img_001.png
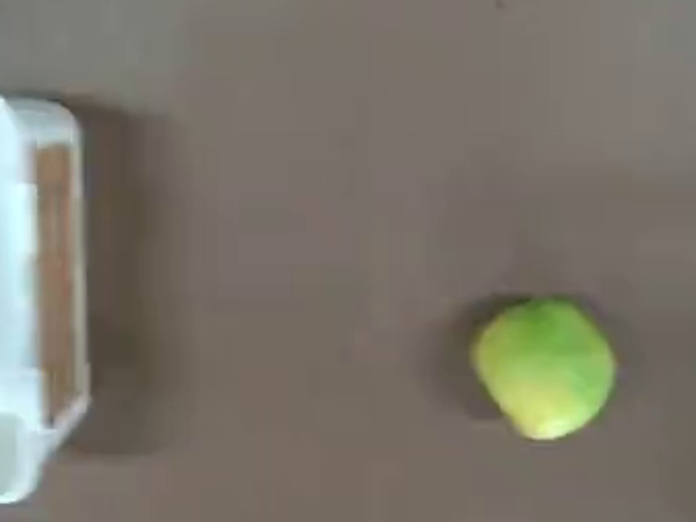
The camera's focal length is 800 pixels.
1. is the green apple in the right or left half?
Right
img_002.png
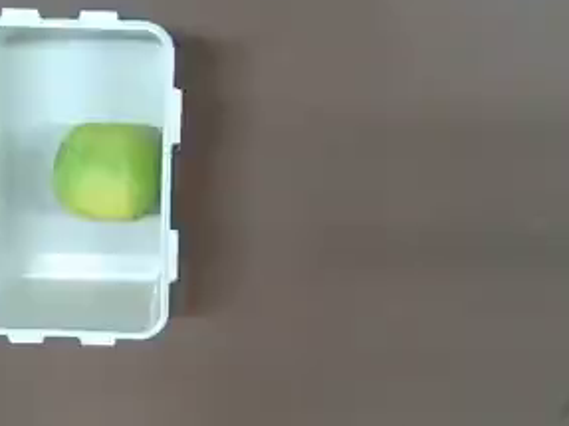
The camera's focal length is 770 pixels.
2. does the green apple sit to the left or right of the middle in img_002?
Left
